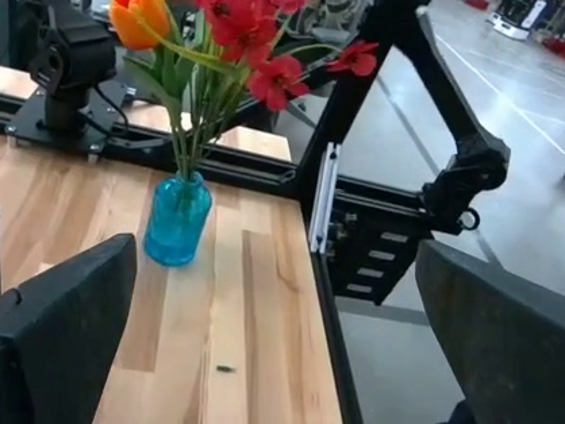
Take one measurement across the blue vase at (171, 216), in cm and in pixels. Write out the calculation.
Actual size ~ 5.9 cm
Edge pixels: (151, 212), (204, 223)
Apparent size = sqrt((204 - 151)**2 + (223 - 212)**2) = 54 px
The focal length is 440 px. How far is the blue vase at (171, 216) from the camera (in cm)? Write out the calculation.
Distance = focal length * actual size / apparent size = 440 * 5.9 / 54 = 48.1 cm
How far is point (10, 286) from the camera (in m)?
0.425
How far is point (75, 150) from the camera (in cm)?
59.7
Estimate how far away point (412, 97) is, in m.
3.905
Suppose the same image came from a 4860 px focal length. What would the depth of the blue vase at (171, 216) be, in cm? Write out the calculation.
Distance = focal length * actual size / apparent size = 4860 * 5.9 / 54 = 531.0 cm
